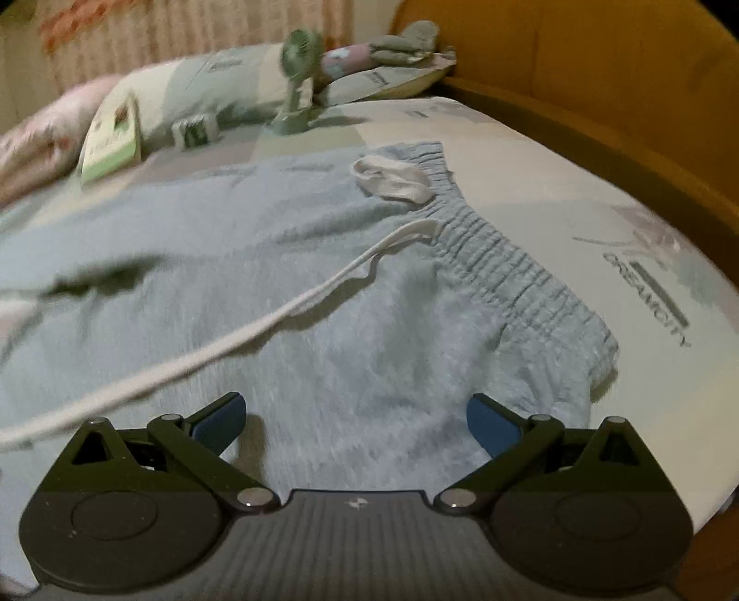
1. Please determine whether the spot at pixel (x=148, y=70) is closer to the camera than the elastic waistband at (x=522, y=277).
no
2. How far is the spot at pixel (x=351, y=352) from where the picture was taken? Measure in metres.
0.171 metres or so.
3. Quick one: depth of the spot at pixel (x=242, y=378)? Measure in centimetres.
16.6 centimetres, roughly.
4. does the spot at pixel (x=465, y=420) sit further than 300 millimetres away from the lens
no
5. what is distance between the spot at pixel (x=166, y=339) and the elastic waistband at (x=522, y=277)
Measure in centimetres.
approx 21.2 centimetres
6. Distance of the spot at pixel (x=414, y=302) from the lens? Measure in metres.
Somewhere near 0.185 metres.
